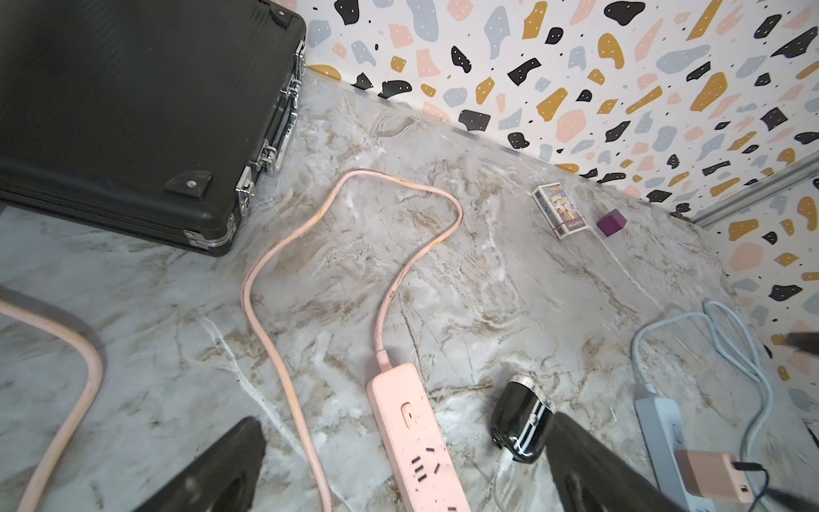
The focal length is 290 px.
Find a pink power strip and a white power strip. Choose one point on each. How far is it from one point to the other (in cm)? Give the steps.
Pink power strip: pixel (430, 487), depth ≈ 22.1 cm
White power strip: pixel (658, 411), depth ≈ 34.7 cm
Offset across the image ≈ 28.8 cm
Depth offset = 34.7 − 22.1 = 12.6 cm
Straight-line distance = √(offset across the image² + depth offset²) = √(28.8² + 12.6²) = 31.4 cm
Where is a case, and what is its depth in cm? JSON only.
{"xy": [149, 93], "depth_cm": 23.4}
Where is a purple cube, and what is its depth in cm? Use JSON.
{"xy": [612, 222], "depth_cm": 49.8}
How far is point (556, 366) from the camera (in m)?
0.352
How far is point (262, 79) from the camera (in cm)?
28.6
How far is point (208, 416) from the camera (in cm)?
21.3
